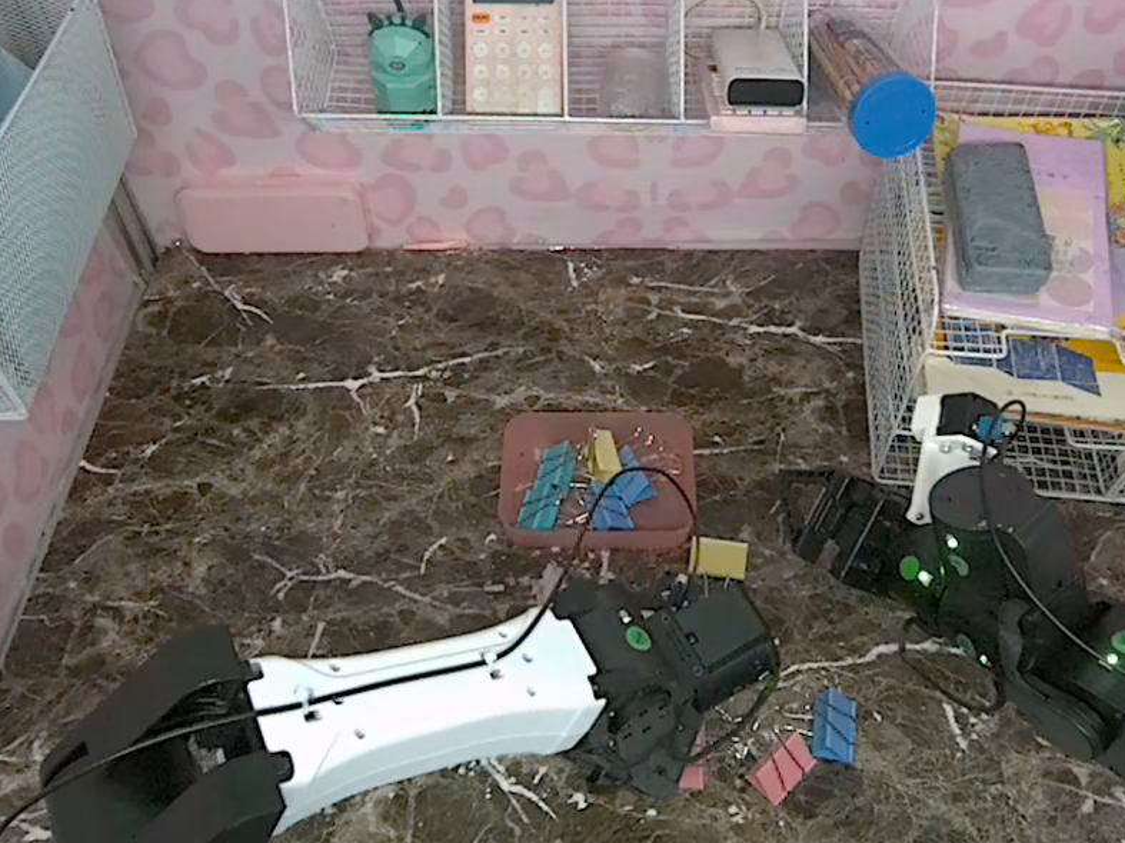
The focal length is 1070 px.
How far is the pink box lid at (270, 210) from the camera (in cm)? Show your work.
Real size ~ 21.8 cm
Opposite edges: (175, 210), (366, 210)
Apparent size = 366 - 175 = 191 px
Depth = focal length * real size / apparent size = 1070 * 21.8 / 191 = 122.1 cm
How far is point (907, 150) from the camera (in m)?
0.862
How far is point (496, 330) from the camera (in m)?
1.159
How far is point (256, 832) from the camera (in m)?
0.421
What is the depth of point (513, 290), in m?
1.202
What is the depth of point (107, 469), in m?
1.051
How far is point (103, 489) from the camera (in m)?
1.040
